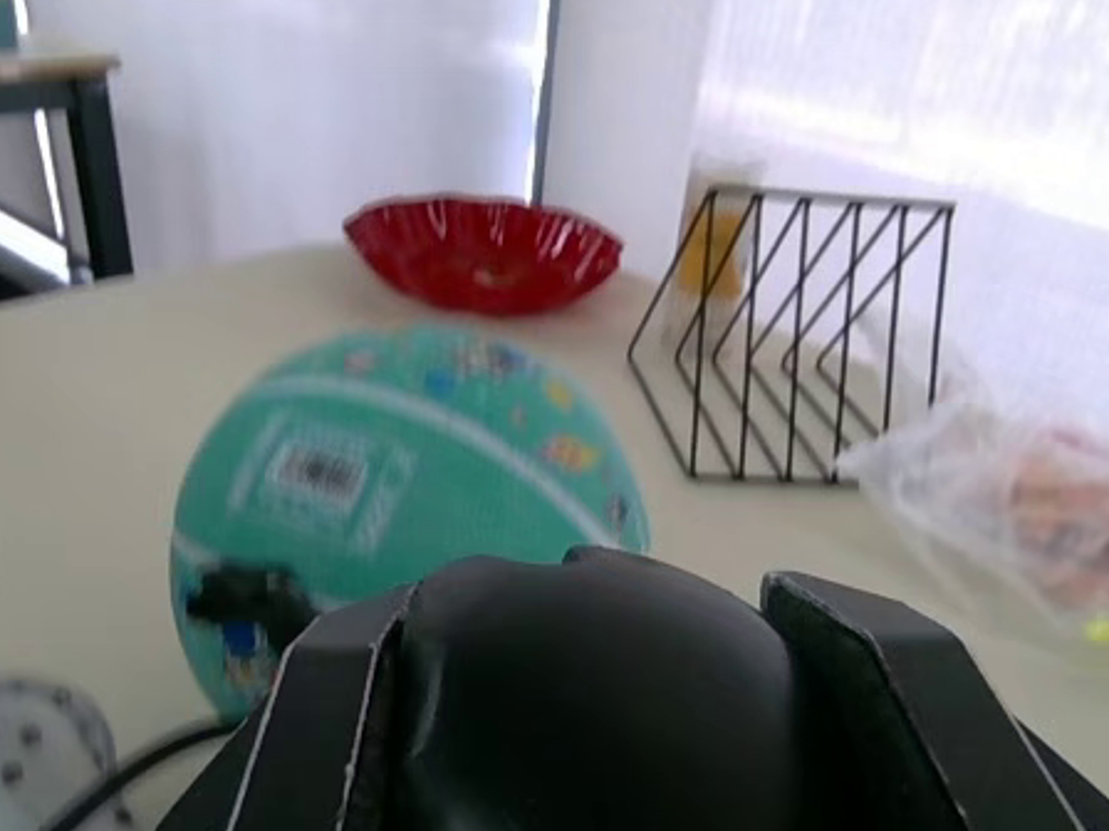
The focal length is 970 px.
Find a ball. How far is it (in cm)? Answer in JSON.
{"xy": [389, 456], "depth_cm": 28.6}
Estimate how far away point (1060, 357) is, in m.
0.766
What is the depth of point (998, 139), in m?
0.749
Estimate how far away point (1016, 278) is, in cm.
77.1
